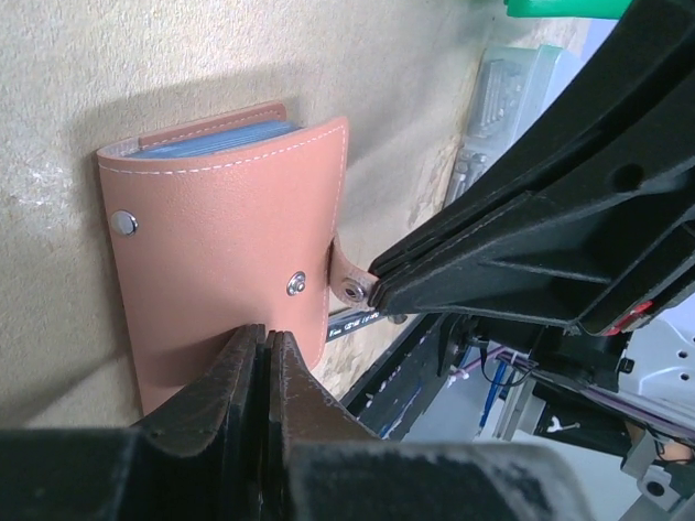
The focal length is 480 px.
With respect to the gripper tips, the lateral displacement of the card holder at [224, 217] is 1.0 cm to the left.
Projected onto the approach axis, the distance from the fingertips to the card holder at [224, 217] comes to 0.9 cm.
